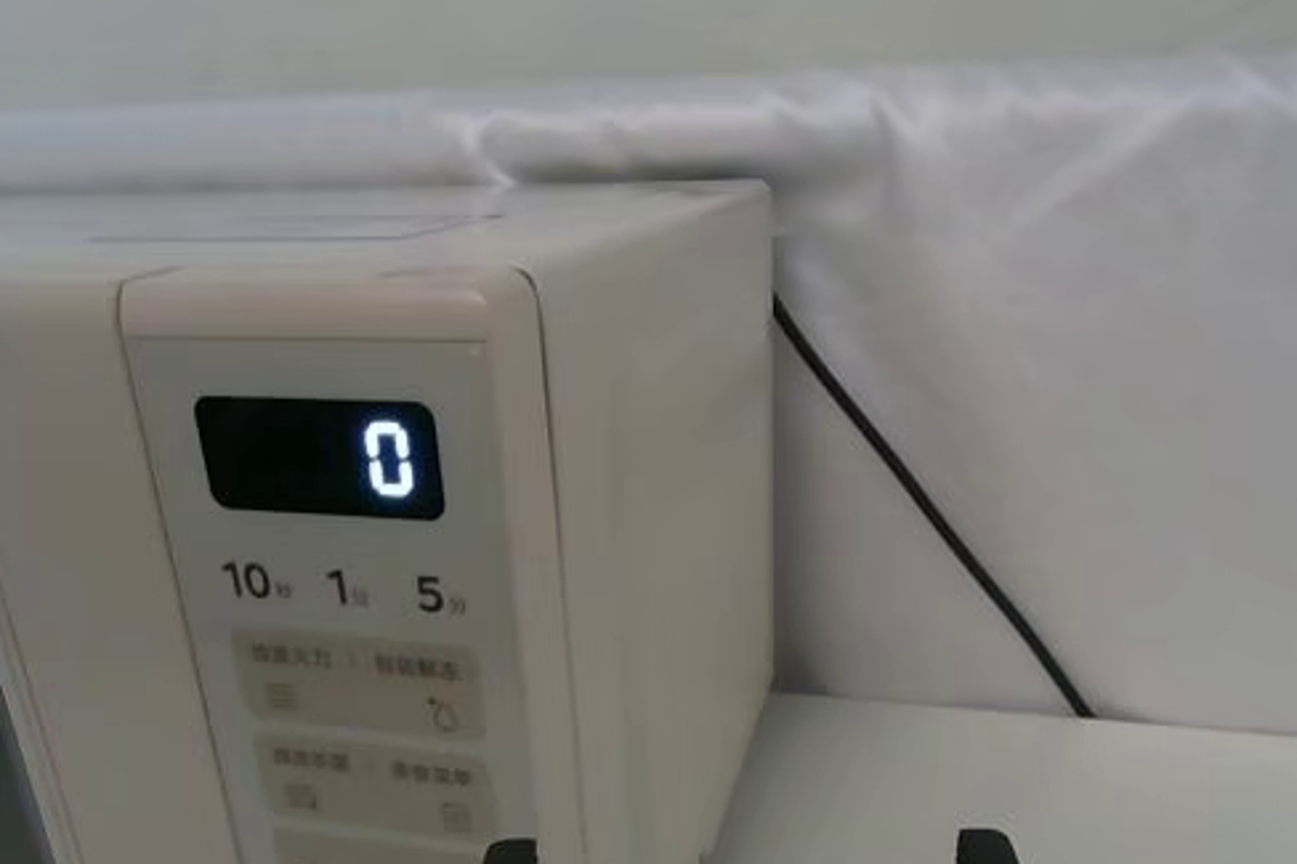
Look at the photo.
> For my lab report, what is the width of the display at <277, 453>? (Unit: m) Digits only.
0.022
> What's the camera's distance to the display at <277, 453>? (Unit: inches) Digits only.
8.1
